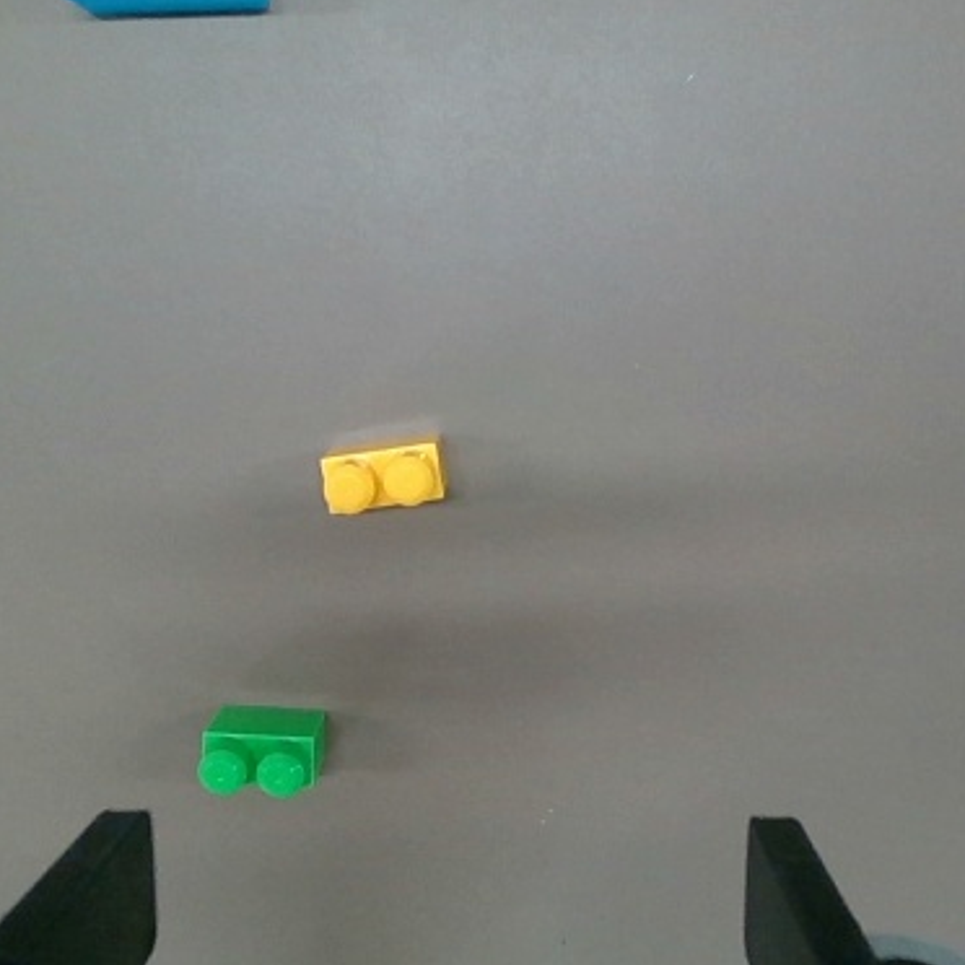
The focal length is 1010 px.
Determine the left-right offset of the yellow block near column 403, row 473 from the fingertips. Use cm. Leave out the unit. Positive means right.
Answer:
-5.1
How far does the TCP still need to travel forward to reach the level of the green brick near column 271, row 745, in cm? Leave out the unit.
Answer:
38.6
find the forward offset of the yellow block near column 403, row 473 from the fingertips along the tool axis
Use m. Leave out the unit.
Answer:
0.368
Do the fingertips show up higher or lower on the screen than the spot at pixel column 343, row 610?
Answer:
lower
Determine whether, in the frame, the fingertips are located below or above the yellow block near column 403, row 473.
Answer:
below
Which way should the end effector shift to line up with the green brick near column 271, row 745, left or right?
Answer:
left
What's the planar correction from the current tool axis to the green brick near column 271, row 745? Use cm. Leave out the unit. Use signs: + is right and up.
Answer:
-12.9, -13.3
